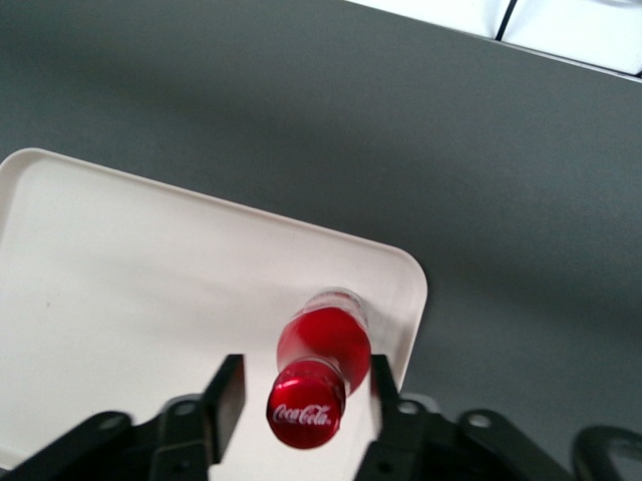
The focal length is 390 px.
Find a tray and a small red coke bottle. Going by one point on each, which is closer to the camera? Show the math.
Tray: at (136, 280), depth ≈ 33.0 cm
Small red coke bottle: at (324, 345), depth ≈ 17.3 cm
Depths: 17.3 < 33.0
Closer: small red coke bottle
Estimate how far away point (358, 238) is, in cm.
31.6
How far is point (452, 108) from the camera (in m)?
0.317
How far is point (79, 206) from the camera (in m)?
0.335
